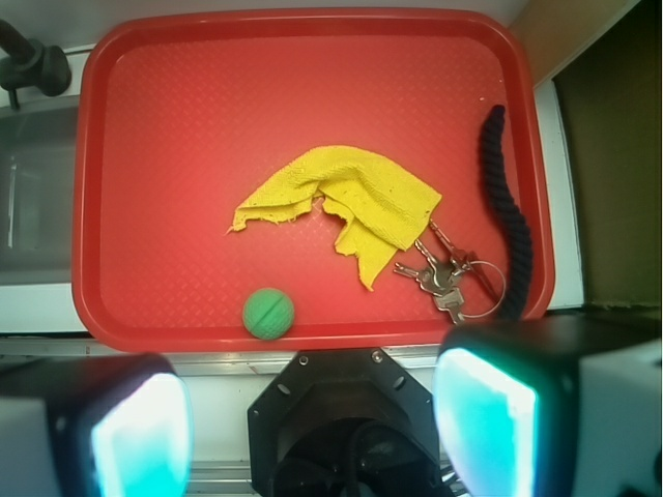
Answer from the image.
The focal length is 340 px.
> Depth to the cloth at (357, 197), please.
Approx. 299 mm.
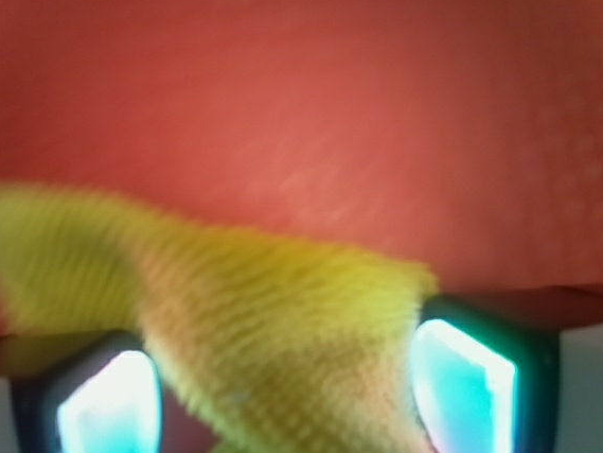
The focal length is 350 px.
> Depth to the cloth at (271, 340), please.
Approx. 80 mm.
